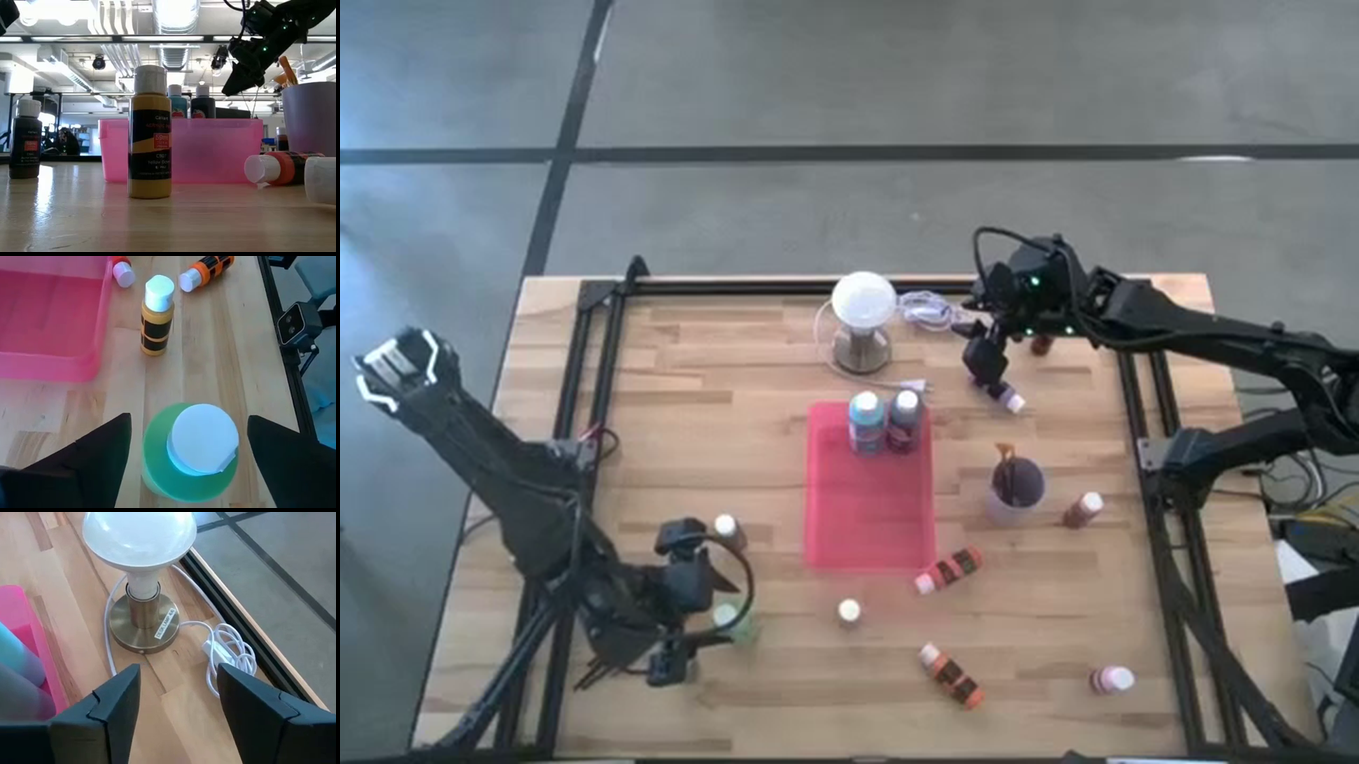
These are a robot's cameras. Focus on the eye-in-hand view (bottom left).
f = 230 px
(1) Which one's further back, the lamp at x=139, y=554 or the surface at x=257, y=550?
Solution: The more distant is the surface at x=257, y=550.
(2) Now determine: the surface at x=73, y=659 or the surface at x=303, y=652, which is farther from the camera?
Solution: The more distant is the surface at x=303, y=652.
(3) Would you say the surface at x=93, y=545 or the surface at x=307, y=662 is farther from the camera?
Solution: The surface at x=307, y=662 is farther.
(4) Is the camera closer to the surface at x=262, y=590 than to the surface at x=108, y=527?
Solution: No.
